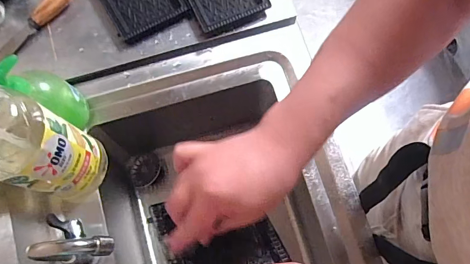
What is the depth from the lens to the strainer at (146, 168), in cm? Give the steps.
Edge pixels: (128, 170), (165, 170)
Actual size across the view ≈ 7.9 cm
Apparent size = 165 − 128 = 37 px
Focal length ≈ 360 px
Distance from the camera = focal length × actual size ÷ apparent size = 360 × 7.9 ÷ 37 = 76.9 cm
